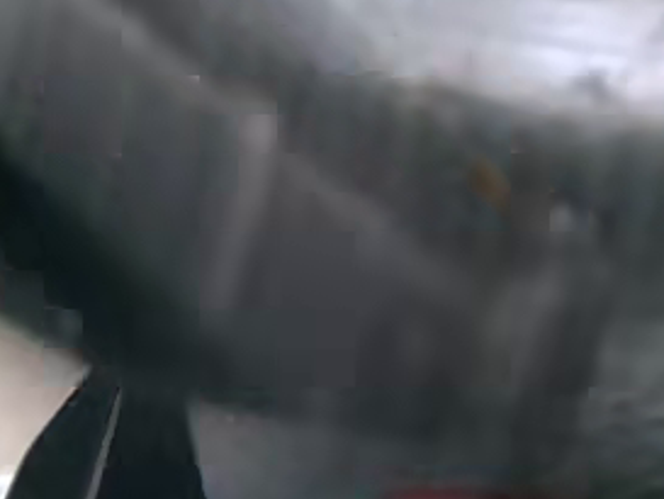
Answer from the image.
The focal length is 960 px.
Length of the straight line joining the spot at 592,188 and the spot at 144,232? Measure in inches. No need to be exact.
around 1 inch
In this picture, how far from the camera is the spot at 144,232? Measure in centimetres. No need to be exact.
around 6 centimetres
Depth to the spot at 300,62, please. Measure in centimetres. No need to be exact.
around 5 centimetres
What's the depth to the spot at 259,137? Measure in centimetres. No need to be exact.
around 5 centimetres
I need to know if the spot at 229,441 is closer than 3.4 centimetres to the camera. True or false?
false
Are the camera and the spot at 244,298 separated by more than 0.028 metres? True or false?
true
